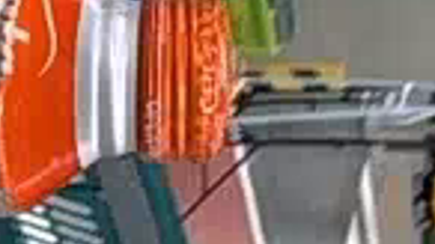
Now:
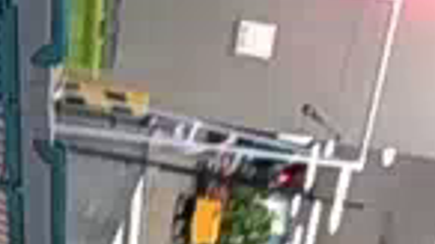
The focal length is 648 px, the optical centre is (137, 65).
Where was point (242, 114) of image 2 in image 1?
out of view
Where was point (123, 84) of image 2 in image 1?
[310, 57]
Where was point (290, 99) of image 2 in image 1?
out of view
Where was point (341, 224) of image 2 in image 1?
out of view
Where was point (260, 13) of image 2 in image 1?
out of view
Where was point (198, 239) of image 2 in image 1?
out of view
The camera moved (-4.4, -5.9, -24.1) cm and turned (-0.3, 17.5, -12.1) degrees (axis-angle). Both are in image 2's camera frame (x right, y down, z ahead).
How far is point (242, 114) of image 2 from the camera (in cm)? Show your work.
In image 1: out of view, so can't triangulate
Depth by eye ≈ 242.4 cm
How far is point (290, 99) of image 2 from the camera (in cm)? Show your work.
In image 1: out of view, so can't triangulate
Depth by eye ≈ 235.0 cm
